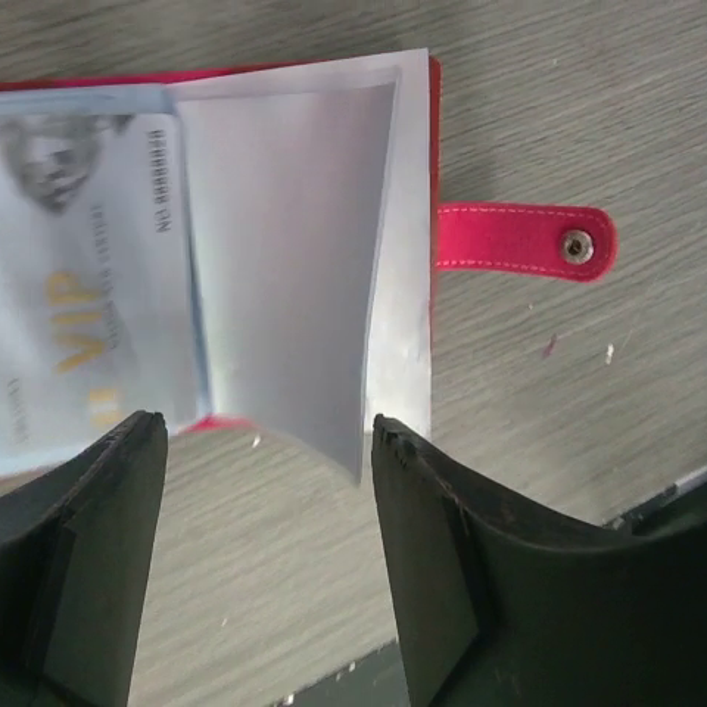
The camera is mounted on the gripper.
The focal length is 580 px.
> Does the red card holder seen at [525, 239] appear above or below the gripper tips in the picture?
above
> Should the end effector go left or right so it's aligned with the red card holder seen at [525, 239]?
right
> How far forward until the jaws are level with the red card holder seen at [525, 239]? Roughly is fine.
2 in
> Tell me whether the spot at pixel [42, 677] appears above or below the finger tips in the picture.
below
